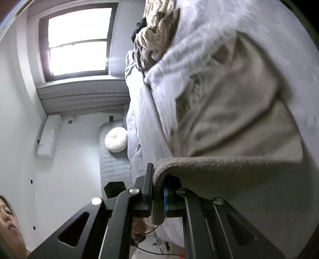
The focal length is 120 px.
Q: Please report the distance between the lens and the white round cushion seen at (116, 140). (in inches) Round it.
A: 63 inches.
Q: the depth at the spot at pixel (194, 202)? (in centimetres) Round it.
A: 6 centimetres.
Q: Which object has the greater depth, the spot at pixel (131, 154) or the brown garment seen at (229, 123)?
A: The spot at pixel (131, 154).
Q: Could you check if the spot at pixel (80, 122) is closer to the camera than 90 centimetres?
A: No.
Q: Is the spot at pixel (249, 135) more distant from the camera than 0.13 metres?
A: Yes.
